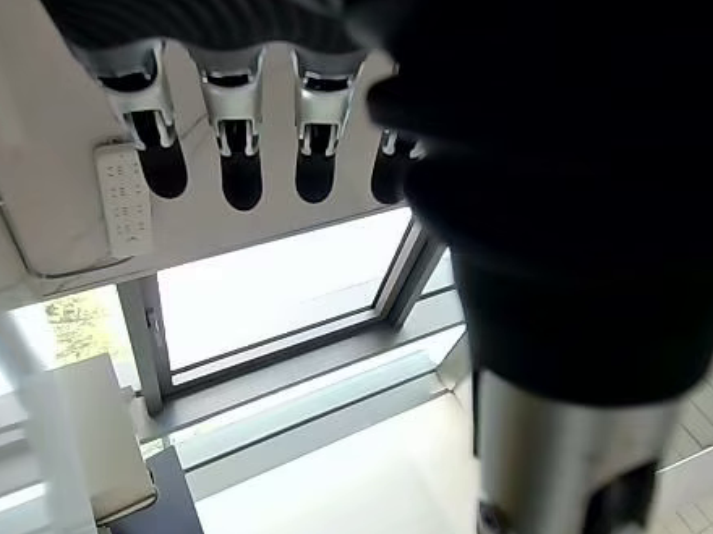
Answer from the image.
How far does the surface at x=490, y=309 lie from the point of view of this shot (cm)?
~6.8 centimetres
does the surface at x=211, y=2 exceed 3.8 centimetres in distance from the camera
Yep
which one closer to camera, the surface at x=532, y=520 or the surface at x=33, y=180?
The surface at x=532, y=520
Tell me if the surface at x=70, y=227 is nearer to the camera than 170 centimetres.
Yep
